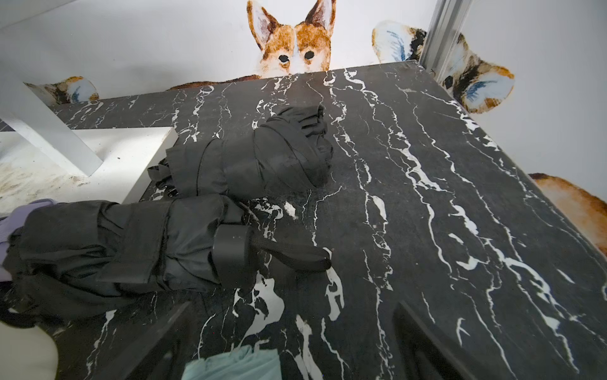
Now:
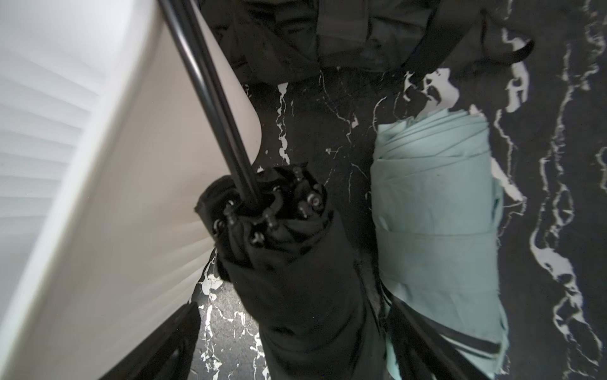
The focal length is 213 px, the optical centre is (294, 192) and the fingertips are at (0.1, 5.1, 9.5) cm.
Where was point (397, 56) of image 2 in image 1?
[205, 280]
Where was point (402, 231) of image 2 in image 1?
out of view
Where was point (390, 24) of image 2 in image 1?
[180, 261]
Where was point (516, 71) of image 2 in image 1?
[330, 277]
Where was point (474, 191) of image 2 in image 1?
out of view
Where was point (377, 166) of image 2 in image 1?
out of view
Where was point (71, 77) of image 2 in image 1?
out of view
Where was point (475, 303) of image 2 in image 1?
out of view
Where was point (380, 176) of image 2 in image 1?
out of view
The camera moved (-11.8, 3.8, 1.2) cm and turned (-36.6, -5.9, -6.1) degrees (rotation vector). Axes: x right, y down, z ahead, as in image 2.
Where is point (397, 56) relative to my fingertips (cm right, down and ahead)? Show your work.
Match in image 1: (205, 280)
Lens distortion: small
Without the rotation = (205, 280) rotated by (36.6, 5.9, 6.1) degrees = (232, 130)
Parallax in x = 232 − 397 = -165 px
Pixels from centre = 232 − 294 = -62 px
Depth = (focal length × move right − pixels from centre × move ahead) ÷ parallax = (213 × (-11.8) − (-62) × 1.2) ÷ (-165) = (-2513.4 − (-74.4)) ÷ (-165) = -2439 ÷ (-165) = 14.8 cm
Right of the camera ≈ 7.2 cm
Down from the camera ≈ -8.9 cm
From the fingertips = (right, down, depth) − fingertips = (7.2, -8.9, 14.8) − (0.1, 5.1, 9.5) = (7.1, -14.0, 5.3) cm
Between the fingers? no
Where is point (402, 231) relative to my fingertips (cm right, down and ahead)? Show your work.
Match in image 1: out of view, so can't triangulate
Estimated depth ≈ 12.6 cm
Right of the camera ≈ 6.4 cm
Down from the camera ≈ 2.1 cm
From the fingertips = (right, down, depth) − fingertips = (6.4, 2.1, 12.6) − (0.1, 5.1, 9.5) = (6.3, -3.0, 3.1) cm
Between the fingers? no
